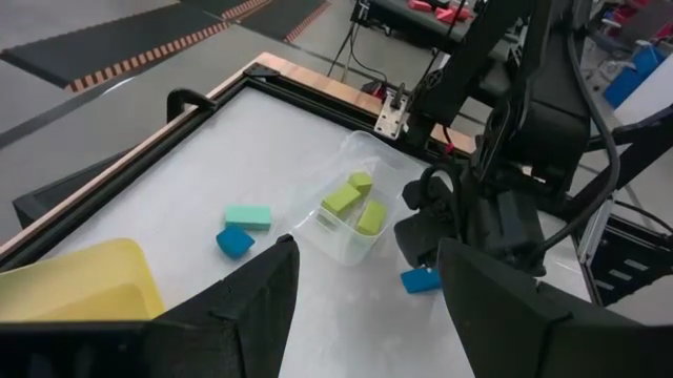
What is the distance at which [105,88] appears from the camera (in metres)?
1.799

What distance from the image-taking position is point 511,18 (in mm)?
451

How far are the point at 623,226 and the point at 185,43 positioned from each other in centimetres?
255.2

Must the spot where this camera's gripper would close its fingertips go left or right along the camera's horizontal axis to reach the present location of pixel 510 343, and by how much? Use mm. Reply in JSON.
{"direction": "right", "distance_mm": 25}

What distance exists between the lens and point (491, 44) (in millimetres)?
491

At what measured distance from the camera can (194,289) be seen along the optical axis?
1.265 ft

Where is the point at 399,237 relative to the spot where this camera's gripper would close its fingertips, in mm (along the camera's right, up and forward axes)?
(56, -32, 269)

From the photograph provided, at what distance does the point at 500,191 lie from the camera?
29.4cm

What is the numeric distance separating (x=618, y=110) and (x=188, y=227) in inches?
178.88

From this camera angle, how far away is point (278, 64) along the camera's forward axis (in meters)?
0.808

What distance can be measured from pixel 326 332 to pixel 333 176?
10.50 inches

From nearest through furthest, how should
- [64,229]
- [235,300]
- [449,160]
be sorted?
[235,300] → [64,229] → [449,160]

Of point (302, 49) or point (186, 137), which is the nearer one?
point (186, 137)

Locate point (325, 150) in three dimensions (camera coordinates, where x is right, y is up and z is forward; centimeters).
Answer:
(-2.6, 7.6, 62.6)

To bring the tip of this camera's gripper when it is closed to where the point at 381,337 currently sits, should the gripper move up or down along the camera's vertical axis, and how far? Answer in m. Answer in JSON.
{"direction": "down", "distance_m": 0.156}

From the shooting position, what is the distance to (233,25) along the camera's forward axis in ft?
8.840

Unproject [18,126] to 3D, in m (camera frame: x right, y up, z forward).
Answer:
(-1.417, 0.290, 1.487)

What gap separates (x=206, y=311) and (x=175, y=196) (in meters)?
0.451

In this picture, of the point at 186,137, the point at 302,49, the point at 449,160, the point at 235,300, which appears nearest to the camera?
the point at 235,300

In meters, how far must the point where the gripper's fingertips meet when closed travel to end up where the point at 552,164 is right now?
0.251

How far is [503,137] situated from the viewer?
28.5cm

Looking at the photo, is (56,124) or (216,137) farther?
(56,124)

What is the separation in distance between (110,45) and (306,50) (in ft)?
4.390

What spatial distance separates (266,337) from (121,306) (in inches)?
14.18

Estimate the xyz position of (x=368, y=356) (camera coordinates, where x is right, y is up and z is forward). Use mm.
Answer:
(33, -188, 388)

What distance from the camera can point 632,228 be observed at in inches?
27.77

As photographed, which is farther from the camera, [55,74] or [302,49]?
[302,49]
